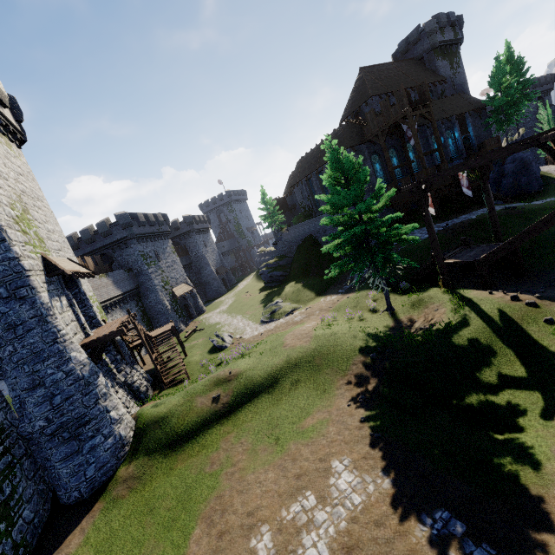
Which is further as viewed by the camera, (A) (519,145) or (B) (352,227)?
(B) (352,227)

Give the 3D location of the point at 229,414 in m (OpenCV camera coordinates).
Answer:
(-2.47, 7.07, 14.27)

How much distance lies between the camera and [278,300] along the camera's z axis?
29750mm

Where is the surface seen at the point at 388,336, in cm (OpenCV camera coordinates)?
(566, 304, 1421)

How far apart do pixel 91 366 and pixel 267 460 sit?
918cm

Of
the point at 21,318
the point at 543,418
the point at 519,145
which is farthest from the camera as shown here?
the point at 21,318

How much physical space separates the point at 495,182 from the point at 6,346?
174 feet

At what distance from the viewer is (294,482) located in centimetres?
911

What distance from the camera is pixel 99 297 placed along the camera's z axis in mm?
26188

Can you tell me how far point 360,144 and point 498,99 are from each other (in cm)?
2199

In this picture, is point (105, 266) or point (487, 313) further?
point (105, 266)

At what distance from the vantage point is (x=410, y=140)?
30188mm

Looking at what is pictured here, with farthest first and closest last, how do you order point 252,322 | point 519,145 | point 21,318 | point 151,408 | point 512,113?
point 512,113
point 252,322
point 151,408
point 21,318
point 519,145

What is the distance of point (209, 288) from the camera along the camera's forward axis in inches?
2221

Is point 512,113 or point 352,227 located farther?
point 512,113

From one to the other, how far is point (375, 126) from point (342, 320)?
75.2ft

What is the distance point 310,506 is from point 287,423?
4.30 meters

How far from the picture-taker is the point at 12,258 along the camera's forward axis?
11.9 metres

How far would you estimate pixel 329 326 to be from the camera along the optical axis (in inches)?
703

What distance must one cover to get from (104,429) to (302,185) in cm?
3921

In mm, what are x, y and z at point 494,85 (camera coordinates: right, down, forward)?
(29184, -25806, 37281)

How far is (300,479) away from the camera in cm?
916

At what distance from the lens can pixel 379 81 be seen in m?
38.7
